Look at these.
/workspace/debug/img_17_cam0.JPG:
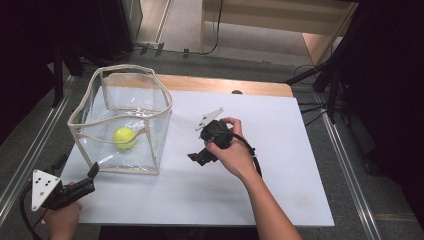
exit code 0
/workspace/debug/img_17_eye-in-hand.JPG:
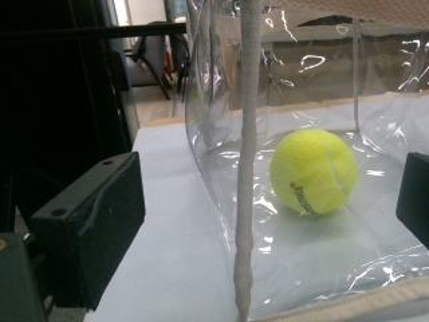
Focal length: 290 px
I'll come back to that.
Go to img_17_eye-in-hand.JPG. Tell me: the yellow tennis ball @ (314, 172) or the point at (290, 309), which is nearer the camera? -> point at (290, 309)
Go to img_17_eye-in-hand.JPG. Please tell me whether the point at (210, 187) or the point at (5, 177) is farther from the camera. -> point at (5, 177)
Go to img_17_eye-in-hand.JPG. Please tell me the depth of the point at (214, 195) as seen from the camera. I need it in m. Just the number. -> 0.277
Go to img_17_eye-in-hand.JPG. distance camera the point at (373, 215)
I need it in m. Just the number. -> 0.226
